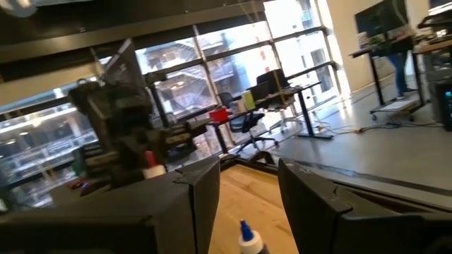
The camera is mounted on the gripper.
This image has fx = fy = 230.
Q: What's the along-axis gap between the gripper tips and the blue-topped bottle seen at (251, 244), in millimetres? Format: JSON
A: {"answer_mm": 106}
